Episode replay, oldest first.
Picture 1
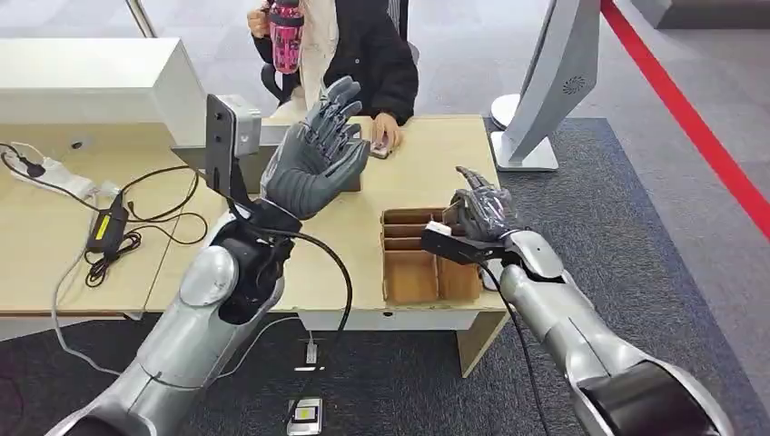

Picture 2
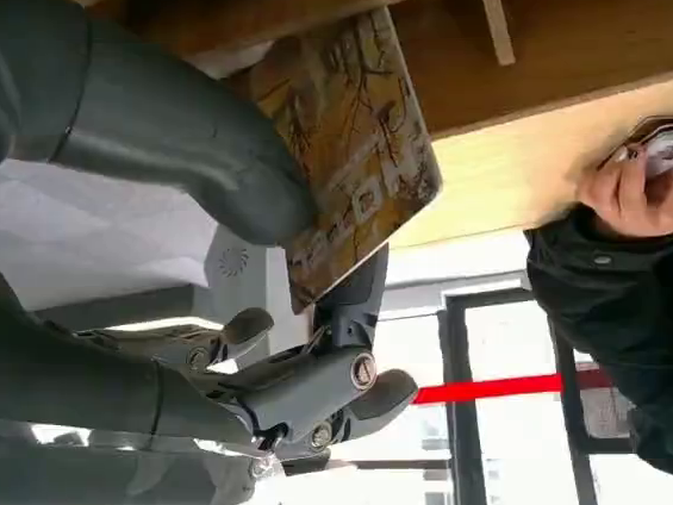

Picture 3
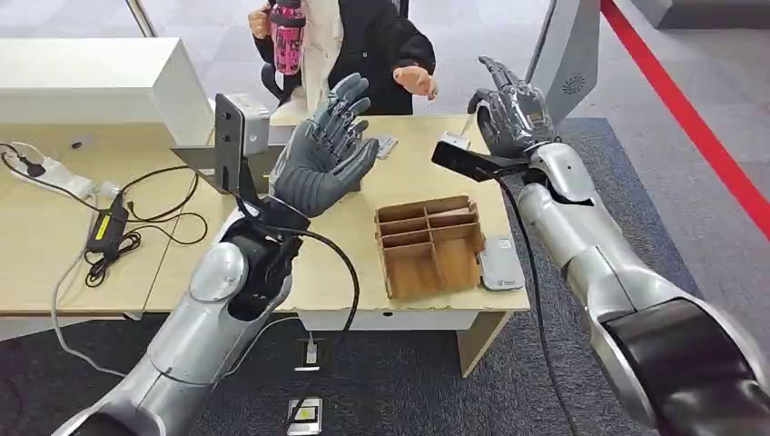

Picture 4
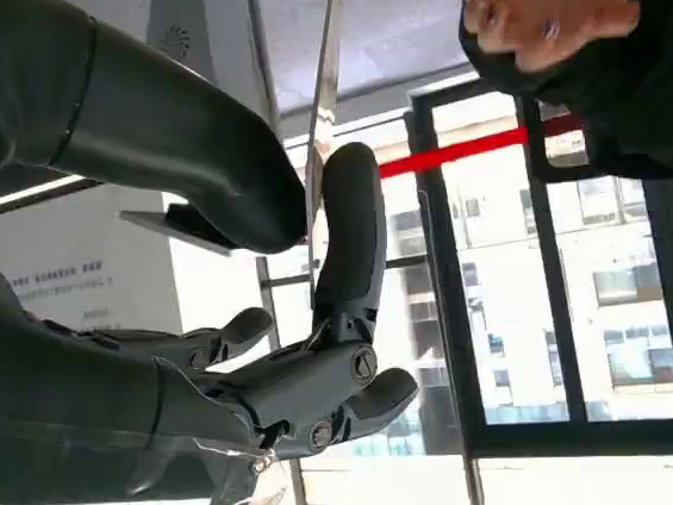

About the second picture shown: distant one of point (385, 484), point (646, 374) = Point (385, 484).
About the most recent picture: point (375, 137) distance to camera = 3.594 m.
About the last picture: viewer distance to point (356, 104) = 3.384 m.
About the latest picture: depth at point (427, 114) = 3.366 m.
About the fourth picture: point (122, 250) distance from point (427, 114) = 2.114 m.
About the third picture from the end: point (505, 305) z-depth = 3.380 m.
